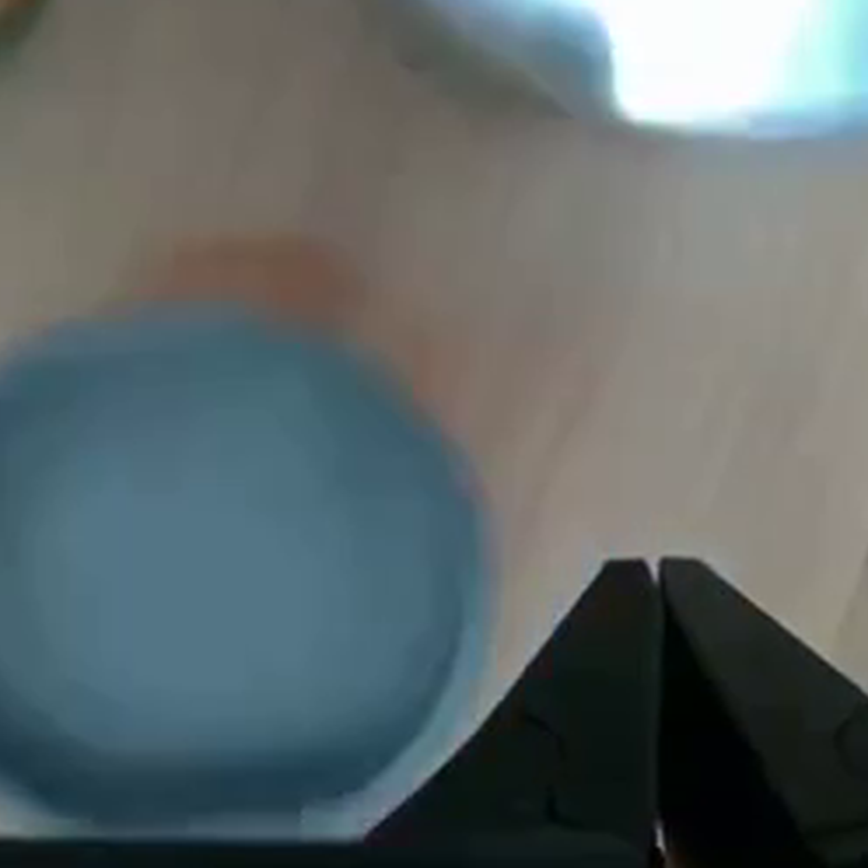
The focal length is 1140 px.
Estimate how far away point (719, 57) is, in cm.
16.7
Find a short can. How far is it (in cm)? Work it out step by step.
Location: (183, 565)
Edges: (31, 336), (316, 810)
Span in the image = √((316 − 31)² + (810 − 336)²) = 553 px
Real span ≈ 8.3 cm
Distance from the camera = focal length × real span ÷ span in the image = 1140 × 8.3 ÷ 553 = 17.1 cm
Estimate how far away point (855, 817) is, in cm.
6.1
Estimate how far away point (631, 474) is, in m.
0.181
